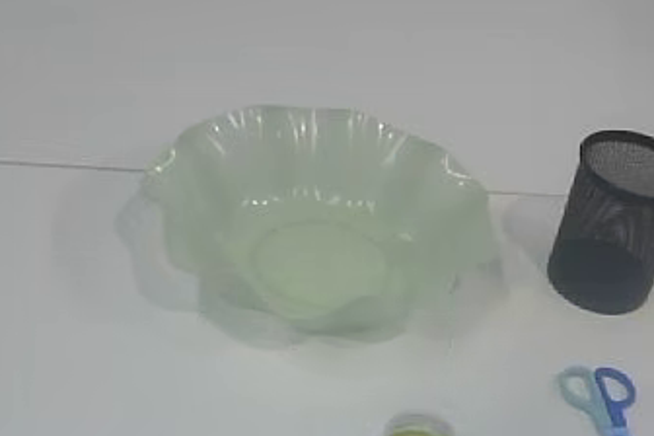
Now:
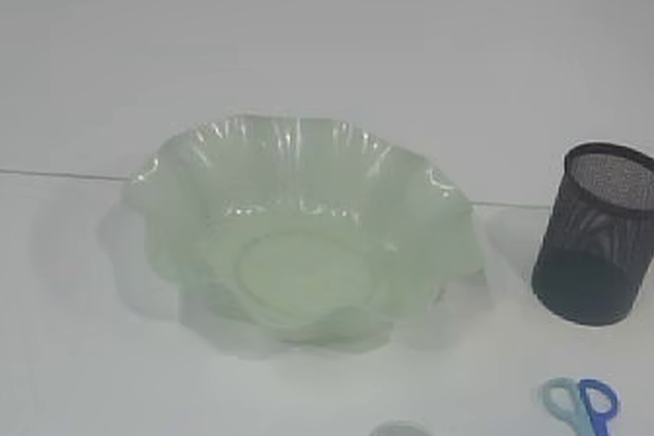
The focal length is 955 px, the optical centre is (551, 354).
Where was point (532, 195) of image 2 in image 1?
[548, 183]
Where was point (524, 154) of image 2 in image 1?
[539, 143]
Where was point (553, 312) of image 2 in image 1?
[569, 300]
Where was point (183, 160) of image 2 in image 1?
[200, 151]
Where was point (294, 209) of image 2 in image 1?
[310, 199]
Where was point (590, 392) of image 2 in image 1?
[606, 380]
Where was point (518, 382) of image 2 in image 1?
[535, 371]
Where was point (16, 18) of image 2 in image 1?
[32, 11]
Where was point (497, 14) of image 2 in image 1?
[511, 2]
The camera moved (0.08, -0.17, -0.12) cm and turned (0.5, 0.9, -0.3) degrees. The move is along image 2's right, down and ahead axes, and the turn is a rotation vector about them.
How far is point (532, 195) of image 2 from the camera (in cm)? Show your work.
Same point in image 1: (548, 183)
Lens distortion: small
With the camera's turn undone = (548, 183) rotated by (-0.5, -0.9, 0.3) degrees = (534, 192)
Parallax in y = 192 - 195 = -3 px, too small to triangulate
Depth by eye ≈ 79.5 cm
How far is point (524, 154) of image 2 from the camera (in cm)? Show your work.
Same point in image 1: (539, 143)
Lens distortion: small
With the camera's turn undone = (539, 143) rotated by (-0.5, -0.9, 0.3) degrees = (525, 152)
Parallax in y = 152 - 154 = -2 px, too small to triangulate
Depth by eye ≈ 83.7 cm
